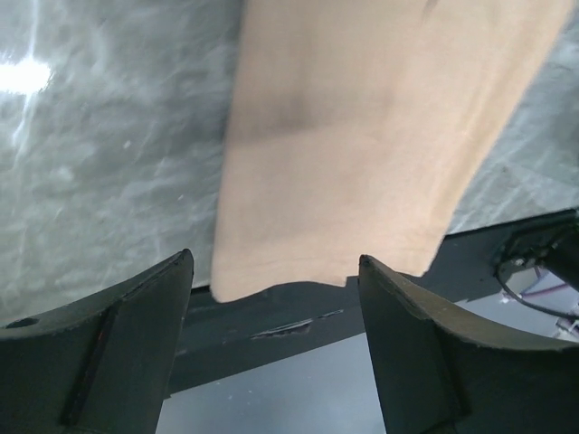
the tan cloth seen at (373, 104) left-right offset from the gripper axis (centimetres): right by 6
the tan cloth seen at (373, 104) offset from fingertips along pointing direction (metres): 0.13
